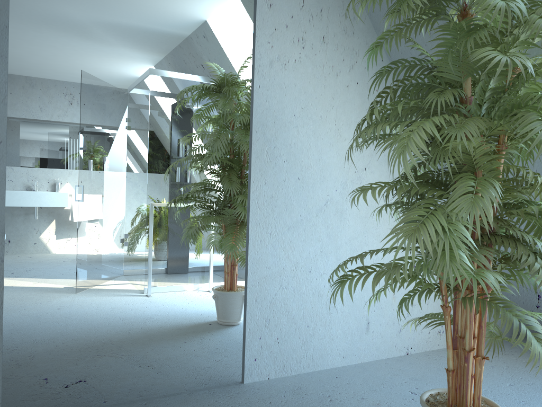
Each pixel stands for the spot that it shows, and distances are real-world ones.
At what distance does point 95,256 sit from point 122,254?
12 centimetres

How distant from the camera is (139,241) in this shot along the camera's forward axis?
85.7 inches

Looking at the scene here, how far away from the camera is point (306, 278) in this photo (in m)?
2.60

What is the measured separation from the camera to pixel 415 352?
9.87 feet

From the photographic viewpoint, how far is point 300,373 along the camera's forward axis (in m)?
2.60

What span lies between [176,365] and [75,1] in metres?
1.72

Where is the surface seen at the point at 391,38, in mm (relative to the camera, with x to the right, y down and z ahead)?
(468, -639, 1824)

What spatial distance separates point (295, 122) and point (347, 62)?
495 mm

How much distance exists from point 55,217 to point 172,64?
87 cm

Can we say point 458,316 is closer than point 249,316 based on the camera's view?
Yes

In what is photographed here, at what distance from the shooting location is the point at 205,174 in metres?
2.31

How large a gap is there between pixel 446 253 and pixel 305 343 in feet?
4.91

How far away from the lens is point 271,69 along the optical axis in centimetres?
245

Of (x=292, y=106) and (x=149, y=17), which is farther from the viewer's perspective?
(x=292, y=106)

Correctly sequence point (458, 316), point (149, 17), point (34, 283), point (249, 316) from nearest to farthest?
1. point (458, 316)
2. point (34, 283)
3. point (149, 17)
4. point (249, 316)

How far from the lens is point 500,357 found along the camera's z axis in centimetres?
299

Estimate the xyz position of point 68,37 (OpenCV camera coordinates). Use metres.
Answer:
(-0.86, -0.71, 2.00)

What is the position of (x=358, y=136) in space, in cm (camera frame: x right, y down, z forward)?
(32, -25, 172)

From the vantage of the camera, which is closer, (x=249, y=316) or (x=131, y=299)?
(x=131, y=299)

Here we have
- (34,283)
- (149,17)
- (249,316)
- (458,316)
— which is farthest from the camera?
(249,316)

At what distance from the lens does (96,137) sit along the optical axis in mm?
2072

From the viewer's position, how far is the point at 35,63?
1.95 metres

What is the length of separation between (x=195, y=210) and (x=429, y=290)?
1153mm
